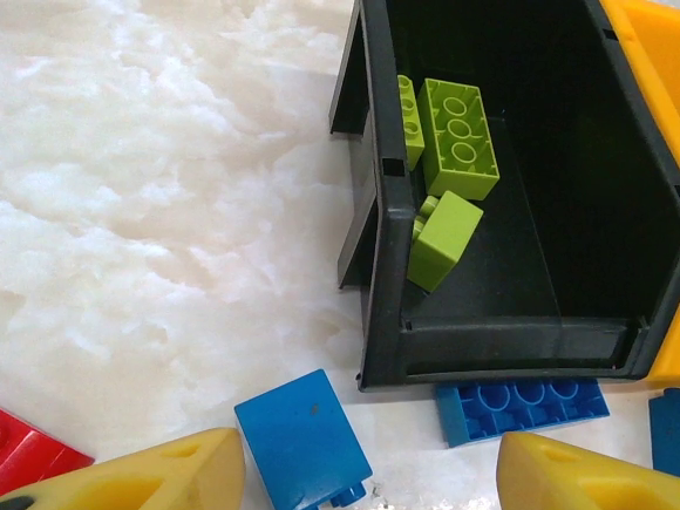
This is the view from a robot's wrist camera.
Taking horizontal pixel position as a number rising toward the right, does the blue brick at pixel <475, 410> score higher than the blue lego at pixel <308, 456>?
yes
To push the blue lego at pixel <308, 456> away from the blue brick at pixel <475, 410>, which side of the blue lego at pixel <308, 456> does my hand go on, left or right, from the camera's view?
right
Which half of the photo, right or left, would you crop off to get rid of the lime green brick at pixel <460, 163>?
right
If the photo were flipped upside down, which of the blue lego at pixel <308, 456> or the lime green brick at pixel <460, 163> would end up nearer the bottom edge?
the lime green brick
